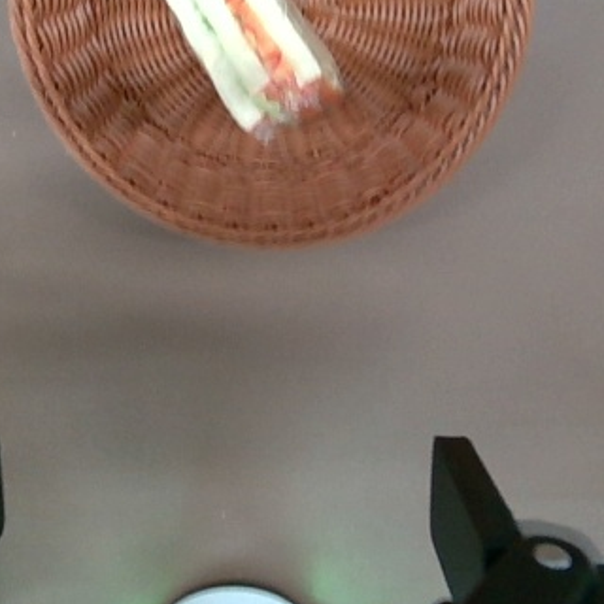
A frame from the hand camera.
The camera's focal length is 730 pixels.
Compared with the jaws, the basket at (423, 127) is off to the right.
Distance from the claw tips to the sandwich is estimated at 256 millimetres.
Along the gripper's pointing direction, the basket lies ahead of the fingertips by 307 millimetres.
